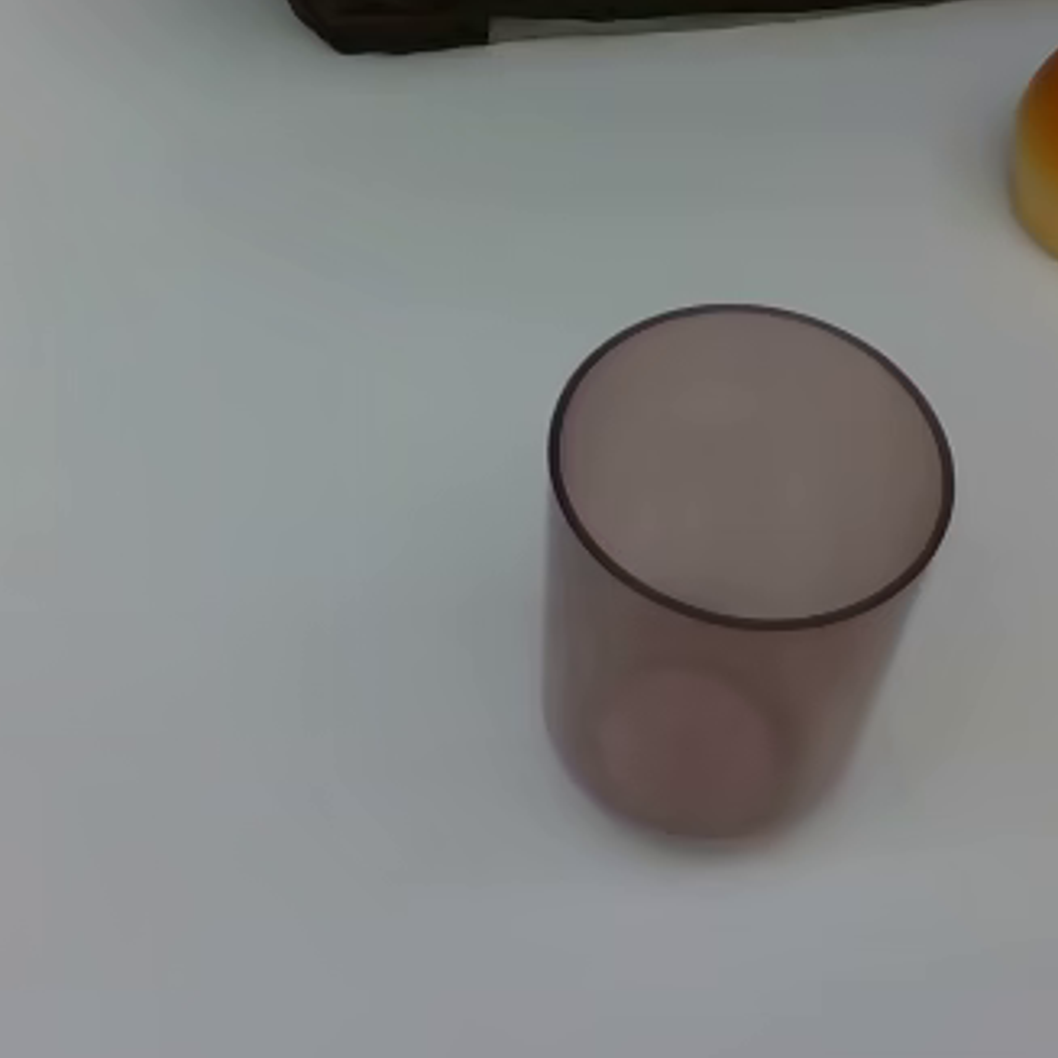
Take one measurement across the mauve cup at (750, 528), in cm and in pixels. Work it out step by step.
Real size ≈ 10.3 cm
Edges: (742, 837), (756, 307)
Size in the image = √((756 − 742)² + (837 − 307)²) = 530 px
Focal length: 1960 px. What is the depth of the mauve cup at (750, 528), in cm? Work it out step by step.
Depth = focal length × real size / size in the image = 1960 × 10.3 / 530 = 38.1 cm
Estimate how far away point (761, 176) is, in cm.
51.0
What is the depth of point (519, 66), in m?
0.536
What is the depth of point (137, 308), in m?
0.480
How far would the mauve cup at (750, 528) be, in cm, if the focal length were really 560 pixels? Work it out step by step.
Depth = focal length × real size / size in the image = 560 × 10.3 / 530 = 10.9 cm
